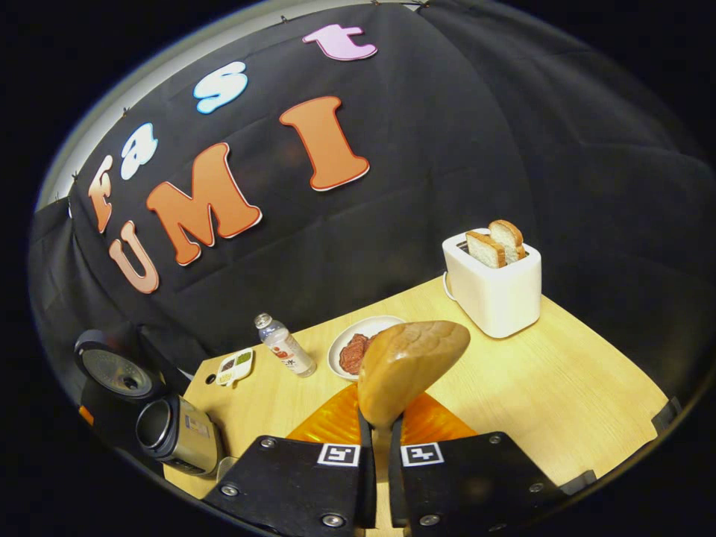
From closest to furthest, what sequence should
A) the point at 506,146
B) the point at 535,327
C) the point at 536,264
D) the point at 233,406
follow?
1. the point at 536,264
2. the point at 535,327
3. the point at 233,406
4. the point at 506,146

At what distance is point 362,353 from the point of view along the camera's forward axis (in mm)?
480

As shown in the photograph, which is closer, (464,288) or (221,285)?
(464,288)

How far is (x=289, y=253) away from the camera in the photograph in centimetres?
65.9

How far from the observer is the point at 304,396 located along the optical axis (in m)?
0.435

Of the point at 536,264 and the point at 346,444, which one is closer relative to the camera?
the point at 346,444

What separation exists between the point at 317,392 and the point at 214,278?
516mm

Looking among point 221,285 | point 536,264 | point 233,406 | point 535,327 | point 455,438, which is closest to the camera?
point 455,438

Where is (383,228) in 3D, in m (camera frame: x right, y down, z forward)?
(0.069, -0.124, 0.646)

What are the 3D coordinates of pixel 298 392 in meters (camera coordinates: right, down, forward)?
(-0.136, 0.307, 0.452)

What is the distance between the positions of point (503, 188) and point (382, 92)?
47.6 cm

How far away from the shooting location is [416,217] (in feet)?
2.094

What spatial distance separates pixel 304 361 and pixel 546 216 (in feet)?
2.617

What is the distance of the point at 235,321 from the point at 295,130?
2.345 ft

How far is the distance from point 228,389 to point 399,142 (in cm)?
91.3

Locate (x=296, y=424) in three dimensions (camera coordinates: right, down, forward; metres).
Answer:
(-0.128, 0.342, 0.363)

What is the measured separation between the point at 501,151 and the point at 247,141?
0.729 meters

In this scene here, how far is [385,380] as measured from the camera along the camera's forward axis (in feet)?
0.256

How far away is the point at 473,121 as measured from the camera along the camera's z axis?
0.511 meters

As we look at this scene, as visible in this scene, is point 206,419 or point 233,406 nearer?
point 206,419

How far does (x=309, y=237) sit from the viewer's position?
2.114 ft

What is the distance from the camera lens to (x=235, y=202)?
0.582 m

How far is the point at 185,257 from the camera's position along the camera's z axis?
0.634 metres
